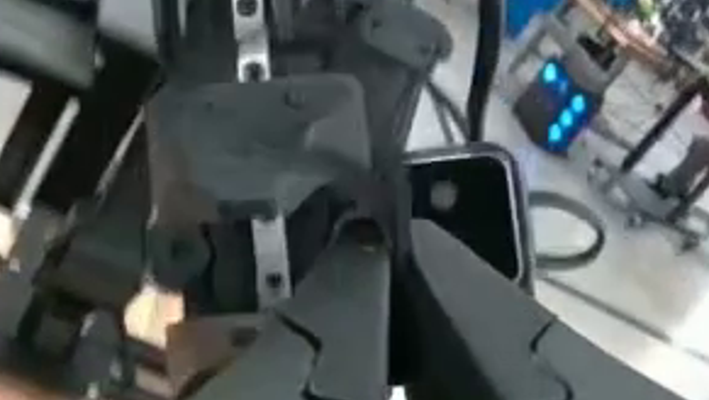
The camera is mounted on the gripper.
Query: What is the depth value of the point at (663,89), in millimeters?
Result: Roughly 5361 mm.
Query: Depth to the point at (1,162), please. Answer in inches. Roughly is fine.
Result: Roughly 63 in.
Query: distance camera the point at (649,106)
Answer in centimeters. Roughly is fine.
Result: Roughly 547 cm.
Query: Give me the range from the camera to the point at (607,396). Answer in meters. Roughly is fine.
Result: Roughly 0.06 m.
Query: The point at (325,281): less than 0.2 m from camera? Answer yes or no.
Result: Yes.
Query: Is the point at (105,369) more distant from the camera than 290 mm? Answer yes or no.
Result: Yes.
